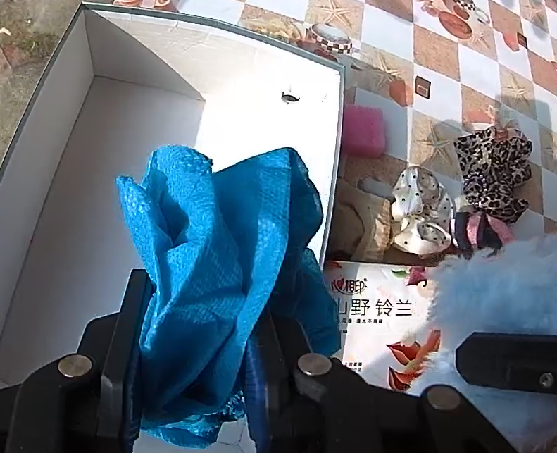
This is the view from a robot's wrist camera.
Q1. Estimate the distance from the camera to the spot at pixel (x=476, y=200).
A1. 39.7 cm

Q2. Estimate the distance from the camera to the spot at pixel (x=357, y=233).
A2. 32.3 cm

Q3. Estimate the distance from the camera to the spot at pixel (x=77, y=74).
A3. 29.7 cm

